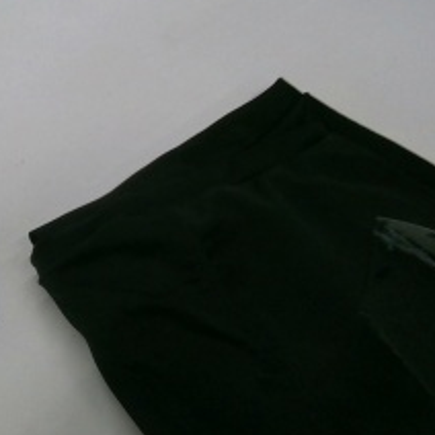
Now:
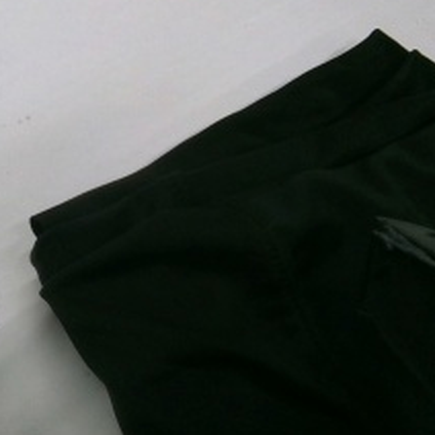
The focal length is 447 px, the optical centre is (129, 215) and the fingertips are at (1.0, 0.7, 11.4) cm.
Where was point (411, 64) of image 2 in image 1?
[303, 104]
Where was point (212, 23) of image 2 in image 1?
[159, 78]
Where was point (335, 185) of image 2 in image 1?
[241, 196]
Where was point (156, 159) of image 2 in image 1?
[118, 185]
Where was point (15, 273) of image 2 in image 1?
[18, 274]
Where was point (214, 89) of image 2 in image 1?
[160, 130]
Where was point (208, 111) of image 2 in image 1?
[155, 148]
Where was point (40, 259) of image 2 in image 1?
[36, 259]
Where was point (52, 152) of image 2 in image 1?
[42, 186]
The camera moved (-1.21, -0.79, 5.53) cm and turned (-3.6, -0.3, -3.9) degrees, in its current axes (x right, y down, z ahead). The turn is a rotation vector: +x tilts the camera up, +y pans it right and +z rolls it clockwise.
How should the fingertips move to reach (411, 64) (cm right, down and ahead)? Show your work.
In image 1: (303, 104)
Lens distortion: small
With the camera's turn undone = (303, 104) rotated by (3.6, 0.3, 3.9) degrees = (317, 86)
Disparity in x = 317 − 411 = -94 px
Pixels from centre = 317 − 129 = 188 px
Depth = (focal length × move right − pixels from centre × move ahead) ÷ disparity = (447 × (-1.21) − 188 × 5.53) ÷ (-94) = (-540.87 − 1039.64) ÷ (-94) = -1580.51 ÷ (-94) = 16.8 cm
Right of the camera = (x − centre x) × depth ÷ focal length = (411 − 129) × 16.8 ÷ 447 = 10.6 cm
Down from the camera = (y − centre y) × depth ÷ focal length = (64 − 215) × 16.8 ÷ 447 = -5.7 cm
From the fingertips = (right, down, depth) − fingertips = (10.6, -5.7, 16.8) − (1.0, 0.7, 11.4) = (9.6, -6.4, 5.4) cm
Would the fingertips close on that exact spot? no
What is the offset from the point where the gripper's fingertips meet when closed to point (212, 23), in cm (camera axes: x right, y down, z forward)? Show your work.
In image 1: (159, 78)
Lens distortion: small
With the camera's turn undone = (159, 78) rotated by (3.6, 0.3, 3.9) degrees = (172, 49)
Disparity in x = 172 − 212 = -40 px
Pixels from centre = 172 − 129 = 43 px
Depth = (focal length × move right − pixels from centre × move ahead) ÷ disparity = (447 × (-1.21) − 43 × 5.53) ÷ (-40) = (-540.87 − 237.79) ÷ (-40) = -778.66 ÷ (-40) = 19.5 cm
Right of the camera = (x − centre x) × depth ÷ focal length = (212 − 129) × 19.5 ÷ 447 = 3.6 cm
Down from the camera = (y − centre y) × depth ÷ focal length = (23 − 215) × 19.5 ÷ 447 = -8.4 cm
From the fingertips = (right, down, depth) − fingertips = (3.6, -8.4, 19.5) − (1.0, 0.7, 11.4) = (2.6, -9.1, 8.1) cm
Would the fingertips close on that exact spot? no
